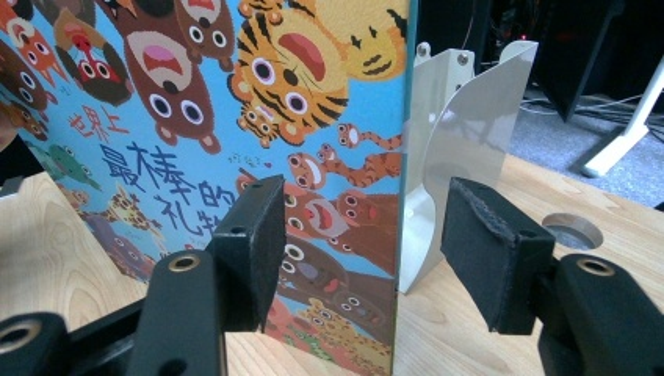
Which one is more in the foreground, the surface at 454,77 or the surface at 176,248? Pretty sure it's the surface at 176,248.
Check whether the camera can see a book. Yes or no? yes
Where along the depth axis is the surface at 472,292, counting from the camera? Looks like 9.0 centimeters.
